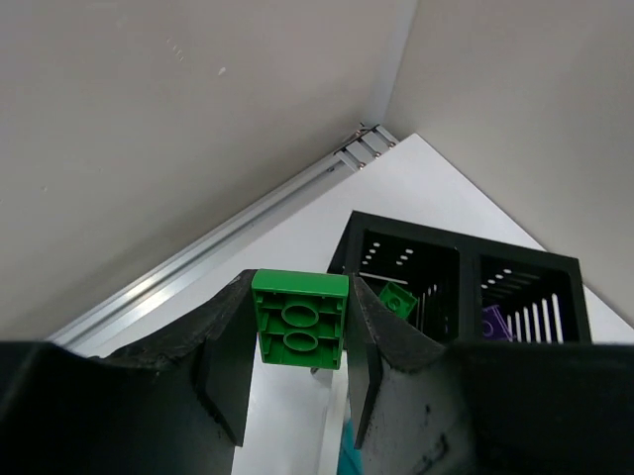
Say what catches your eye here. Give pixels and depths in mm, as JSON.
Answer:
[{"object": "green lego", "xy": [299, 332], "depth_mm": 137}, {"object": "black containers", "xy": [466, 248], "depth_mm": 299}, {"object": "purple lego", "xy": [495, 325], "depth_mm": 343}]

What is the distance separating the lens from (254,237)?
436mm

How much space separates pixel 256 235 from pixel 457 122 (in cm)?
27.5

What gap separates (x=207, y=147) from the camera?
0.354 m

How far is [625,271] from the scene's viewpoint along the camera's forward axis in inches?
16.13

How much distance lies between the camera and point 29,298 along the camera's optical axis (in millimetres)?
323

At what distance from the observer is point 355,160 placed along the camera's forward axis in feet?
1.681

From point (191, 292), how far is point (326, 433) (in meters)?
0.213

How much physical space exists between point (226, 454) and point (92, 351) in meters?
0.319

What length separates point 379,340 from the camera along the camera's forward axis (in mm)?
84

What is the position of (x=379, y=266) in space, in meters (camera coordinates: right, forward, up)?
(0.057, 0.351, -0.023)

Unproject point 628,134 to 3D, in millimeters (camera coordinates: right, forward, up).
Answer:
(275, 339, 94)

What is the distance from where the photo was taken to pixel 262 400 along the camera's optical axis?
35.0 cm

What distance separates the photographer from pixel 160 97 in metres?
0.277

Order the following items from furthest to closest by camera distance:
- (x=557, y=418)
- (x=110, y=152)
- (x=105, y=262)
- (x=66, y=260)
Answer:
(x=105, y=262) > (x=66, y=260) > (x=110, y=152) > (x=557, y=418)

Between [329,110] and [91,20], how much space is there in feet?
0.949

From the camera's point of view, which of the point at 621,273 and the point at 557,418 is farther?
the point at 621,273

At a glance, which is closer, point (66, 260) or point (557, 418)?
point (557, 418)
